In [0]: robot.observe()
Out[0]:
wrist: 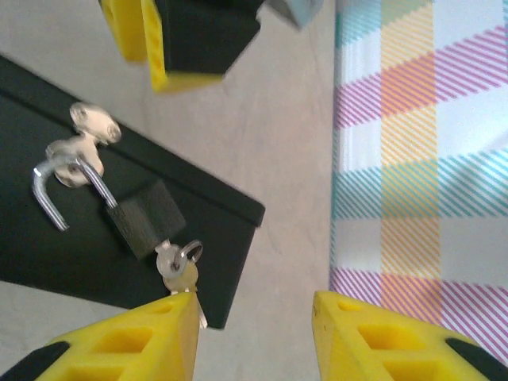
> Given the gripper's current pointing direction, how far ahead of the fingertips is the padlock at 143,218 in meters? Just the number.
0.062
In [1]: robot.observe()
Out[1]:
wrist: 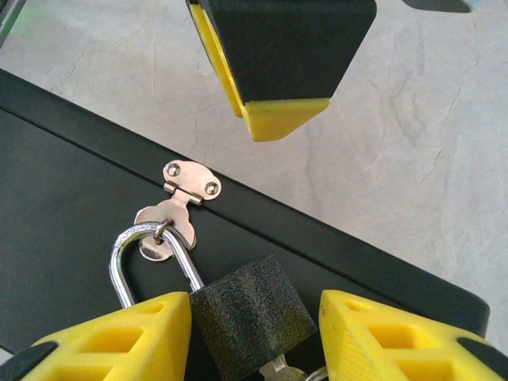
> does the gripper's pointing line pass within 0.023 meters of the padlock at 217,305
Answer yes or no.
Yes
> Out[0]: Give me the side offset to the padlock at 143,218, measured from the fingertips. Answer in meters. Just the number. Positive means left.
0.054
